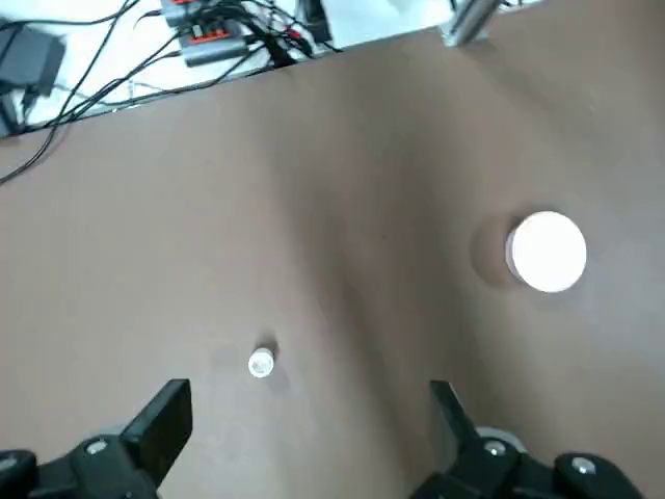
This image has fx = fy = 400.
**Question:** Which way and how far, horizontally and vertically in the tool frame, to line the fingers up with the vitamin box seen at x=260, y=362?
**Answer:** 99 mm left, then 144 mm down.

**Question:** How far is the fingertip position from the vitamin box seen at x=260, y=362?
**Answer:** 415 mm.

